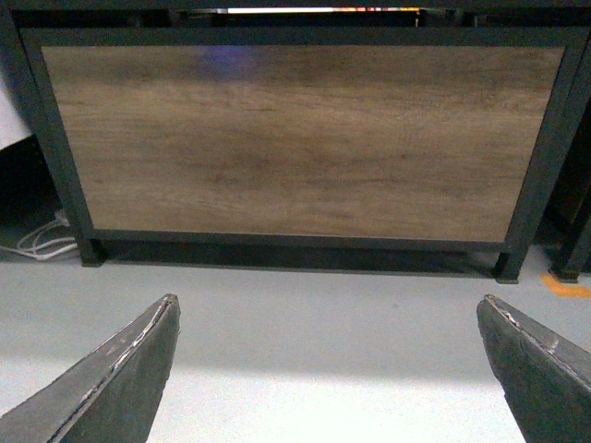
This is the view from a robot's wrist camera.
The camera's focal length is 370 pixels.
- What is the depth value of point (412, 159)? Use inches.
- That's 29 inches.
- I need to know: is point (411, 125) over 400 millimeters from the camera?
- Yes
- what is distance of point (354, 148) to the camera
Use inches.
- The depth is 29 inches.
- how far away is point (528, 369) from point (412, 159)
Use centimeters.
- 71 centimeters or so.
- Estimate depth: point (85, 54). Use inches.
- The camera is 27 inches from point (85, 54).
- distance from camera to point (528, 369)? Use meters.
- Roughly 0.08 meters from the viewpoint.
